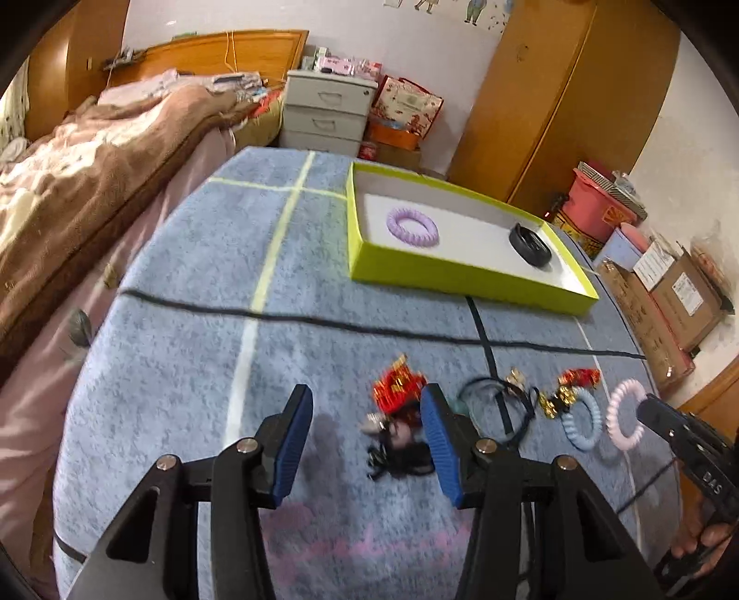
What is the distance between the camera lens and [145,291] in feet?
0.462

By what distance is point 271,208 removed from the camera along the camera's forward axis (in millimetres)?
230

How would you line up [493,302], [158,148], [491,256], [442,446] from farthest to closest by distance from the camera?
[158,148], [491,256], [493,302], [442,446]

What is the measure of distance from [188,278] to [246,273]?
0.041m

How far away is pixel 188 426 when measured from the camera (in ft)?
0.350

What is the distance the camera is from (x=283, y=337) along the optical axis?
0.502 ft

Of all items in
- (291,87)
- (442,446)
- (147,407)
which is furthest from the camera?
(291,87)

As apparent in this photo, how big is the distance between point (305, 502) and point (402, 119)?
1651 mm

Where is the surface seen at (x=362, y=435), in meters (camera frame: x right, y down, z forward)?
(-0.001, 0.058, 0.131)

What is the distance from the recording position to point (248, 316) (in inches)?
6.09

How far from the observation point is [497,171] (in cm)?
104.1

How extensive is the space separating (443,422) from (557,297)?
0.213 metres

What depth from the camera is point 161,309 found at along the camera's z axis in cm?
13.9

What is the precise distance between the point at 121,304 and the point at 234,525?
0.514 feet

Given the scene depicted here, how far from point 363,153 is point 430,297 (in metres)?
1.371

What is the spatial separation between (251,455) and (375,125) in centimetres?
157.1

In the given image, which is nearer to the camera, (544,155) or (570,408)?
(570,408)

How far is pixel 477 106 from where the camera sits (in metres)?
1.209

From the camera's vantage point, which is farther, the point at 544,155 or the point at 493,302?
the point at 544,155

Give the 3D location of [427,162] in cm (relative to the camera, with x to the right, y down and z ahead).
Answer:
(40.0, -100.1, 160.6)

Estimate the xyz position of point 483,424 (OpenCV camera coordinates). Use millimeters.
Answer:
(70, 63, 150)

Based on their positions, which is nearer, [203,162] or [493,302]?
[493,302]

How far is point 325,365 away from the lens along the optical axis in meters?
0.150
